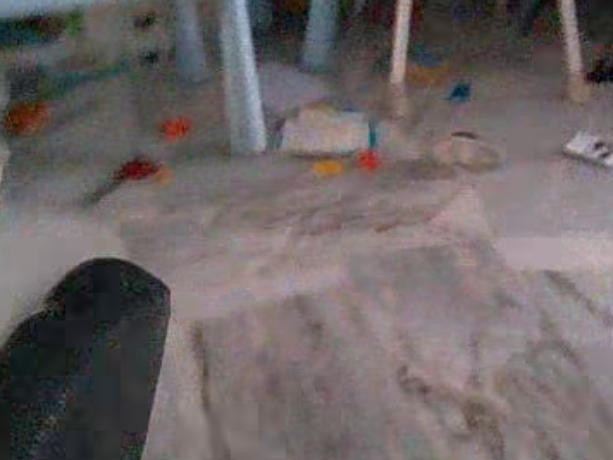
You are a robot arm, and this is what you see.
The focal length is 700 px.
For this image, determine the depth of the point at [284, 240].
Roughly 54.4 in from the viewpoint.
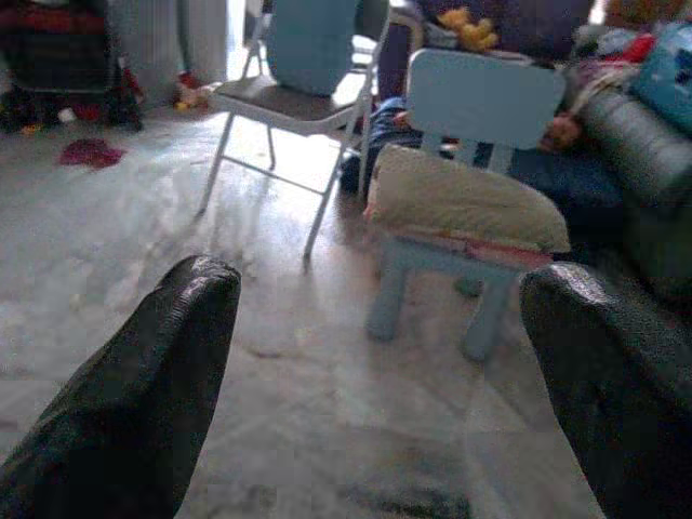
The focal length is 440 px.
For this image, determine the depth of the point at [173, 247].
Roughly 52.6 in from the viewpoint.
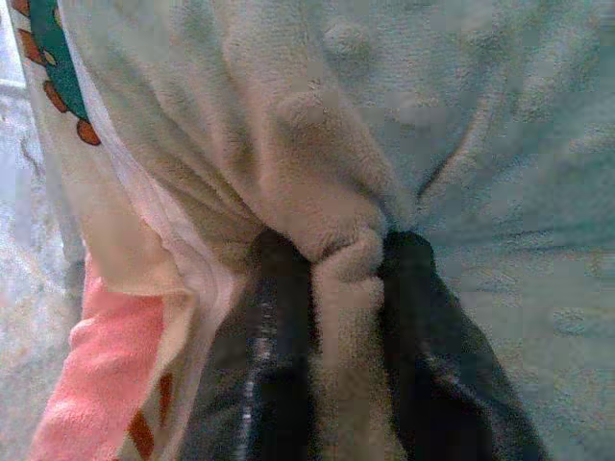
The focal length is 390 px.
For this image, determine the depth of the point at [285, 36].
Roughly 2.7 in from the viewpoint.
